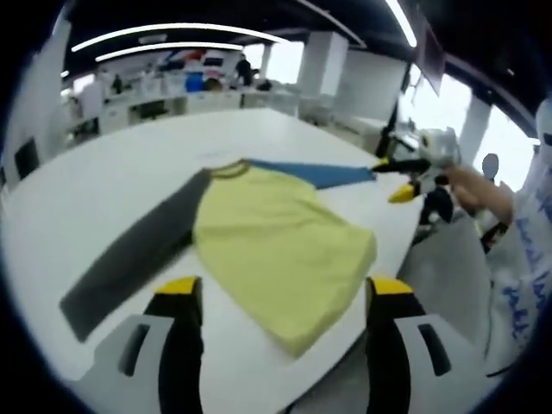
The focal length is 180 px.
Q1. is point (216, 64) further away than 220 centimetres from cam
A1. yes

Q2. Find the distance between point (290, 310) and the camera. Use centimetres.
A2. approx. 21.1 centimetres

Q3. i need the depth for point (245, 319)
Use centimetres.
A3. approx. 19.6 centimetres

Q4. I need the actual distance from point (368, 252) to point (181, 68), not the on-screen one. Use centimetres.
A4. approx. 626.9 centimetres

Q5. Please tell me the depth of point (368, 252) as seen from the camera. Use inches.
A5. approx. 11.6 inches

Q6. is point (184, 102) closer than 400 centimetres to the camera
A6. yes

